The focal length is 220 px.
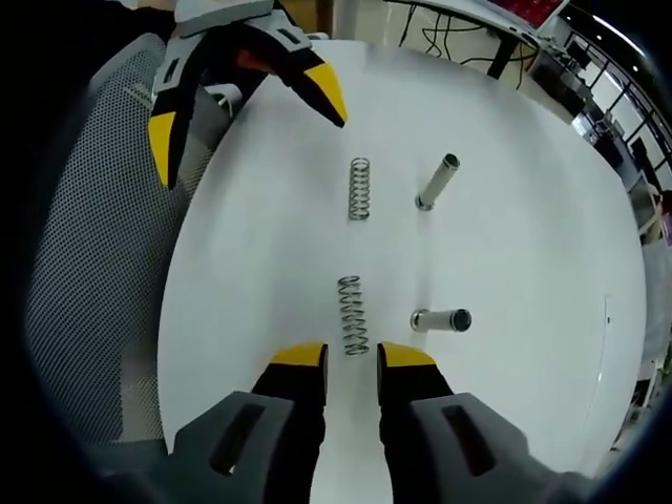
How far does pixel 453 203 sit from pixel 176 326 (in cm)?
25.8

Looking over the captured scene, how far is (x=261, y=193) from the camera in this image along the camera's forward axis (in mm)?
174

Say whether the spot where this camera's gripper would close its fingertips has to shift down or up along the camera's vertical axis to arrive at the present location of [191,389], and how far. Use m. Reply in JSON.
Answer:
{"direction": "down", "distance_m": 0.052}

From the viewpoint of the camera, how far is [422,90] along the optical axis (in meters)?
0.238

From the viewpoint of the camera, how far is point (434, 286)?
0.154 meters

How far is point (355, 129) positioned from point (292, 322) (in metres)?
0.186

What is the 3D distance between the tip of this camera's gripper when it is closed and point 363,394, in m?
0.039

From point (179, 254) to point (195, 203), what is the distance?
1.99 inches

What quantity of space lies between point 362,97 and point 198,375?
326mm

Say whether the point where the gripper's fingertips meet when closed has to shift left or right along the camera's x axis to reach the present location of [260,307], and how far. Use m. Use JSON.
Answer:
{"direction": "left", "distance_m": 0.063}

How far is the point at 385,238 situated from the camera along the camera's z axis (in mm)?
164

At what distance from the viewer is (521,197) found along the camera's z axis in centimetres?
18.6

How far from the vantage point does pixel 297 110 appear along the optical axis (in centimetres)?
21.1

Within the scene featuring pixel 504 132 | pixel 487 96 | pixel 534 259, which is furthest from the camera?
pixel 487 96

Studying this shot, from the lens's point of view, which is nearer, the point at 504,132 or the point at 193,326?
the point at 193,326

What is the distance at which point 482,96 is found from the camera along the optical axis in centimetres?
25.5

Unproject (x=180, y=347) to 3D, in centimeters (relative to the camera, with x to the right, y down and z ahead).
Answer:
(-13.3, 8.1, 13.0)

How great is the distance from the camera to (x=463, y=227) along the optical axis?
0.559 feet

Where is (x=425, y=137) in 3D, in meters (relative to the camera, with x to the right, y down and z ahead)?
(0.085, -0.117, 0.203)

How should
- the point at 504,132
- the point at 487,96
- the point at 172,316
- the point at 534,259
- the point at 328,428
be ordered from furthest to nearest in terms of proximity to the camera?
the point at 487,96 > the point at 504,132 > the point at 534,259 > the point at 172,316 > the point at 328,428

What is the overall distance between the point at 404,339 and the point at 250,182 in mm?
178

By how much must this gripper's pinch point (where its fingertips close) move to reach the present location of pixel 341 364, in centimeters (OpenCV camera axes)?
(-0.6, 1.7, 0.9)

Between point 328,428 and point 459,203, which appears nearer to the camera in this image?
point 328,428

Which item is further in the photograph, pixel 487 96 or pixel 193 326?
pixel 487 96

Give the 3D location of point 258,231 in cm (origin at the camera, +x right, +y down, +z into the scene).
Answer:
(-6.7, -1.3, 16.3)

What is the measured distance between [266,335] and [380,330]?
0.079 meters

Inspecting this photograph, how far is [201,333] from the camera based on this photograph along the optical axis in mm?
135
